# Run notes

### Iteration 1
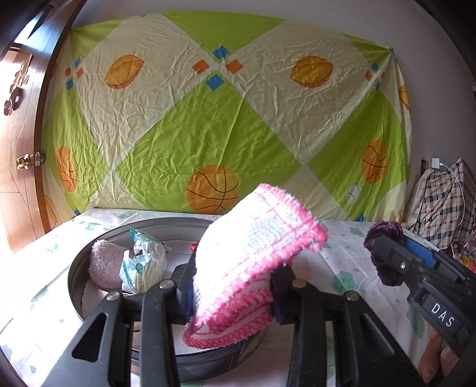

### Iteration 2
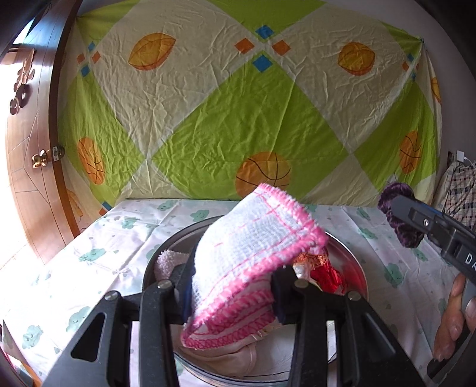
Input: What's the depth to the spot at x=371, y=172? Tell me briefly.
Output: 44.1 cm from the camera.
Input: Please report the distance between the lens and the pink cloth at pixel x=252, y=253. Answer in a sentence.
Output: That's 7.6 cm.
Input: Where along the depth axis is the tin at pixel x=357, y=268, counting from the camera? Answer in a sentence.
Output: Its depth is about 18.1 cm.
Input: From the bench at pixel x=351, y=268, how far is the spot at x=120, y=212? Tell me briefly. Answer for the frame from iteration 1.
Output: About 63.3 cm.
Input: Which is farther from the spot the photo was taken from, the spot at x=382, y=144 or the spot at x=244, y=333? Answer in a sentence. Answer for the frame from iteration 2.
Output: The spot at x=382, y=144 is the farther one.
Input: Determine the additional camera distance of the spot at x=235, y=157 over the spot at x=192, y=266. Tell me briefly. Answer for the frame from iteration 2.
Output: About 34.3 cm.
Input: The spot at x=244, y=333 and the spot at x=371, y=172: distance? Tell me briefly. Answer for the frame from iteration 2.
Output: Best guess: 58.3 cm.
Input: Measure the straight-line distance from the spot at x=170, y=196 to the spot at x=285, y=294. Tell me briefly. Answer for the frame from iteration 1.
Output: About 46.5 cm apart.
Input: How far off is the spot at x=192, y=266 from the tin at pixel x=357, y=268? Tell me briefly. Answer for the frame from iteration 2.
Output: approx 20.6 cm
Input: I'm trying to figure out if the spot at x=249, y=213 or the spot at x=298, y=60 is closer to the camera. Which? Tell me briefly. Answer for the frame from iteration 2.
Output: The spot at x=249, y=213, I think.
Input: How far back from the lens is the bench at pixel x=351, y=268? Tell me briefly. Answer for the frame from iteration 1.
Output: 28.0 cm, roughly.
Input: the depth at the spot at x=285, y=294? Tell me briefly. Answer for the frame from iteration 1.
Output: Approximately 7.4 cm.
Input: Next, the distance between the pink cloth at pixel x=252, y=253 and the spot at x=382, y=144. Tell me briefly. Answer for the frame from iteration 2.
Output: Close to 58.1 cm.
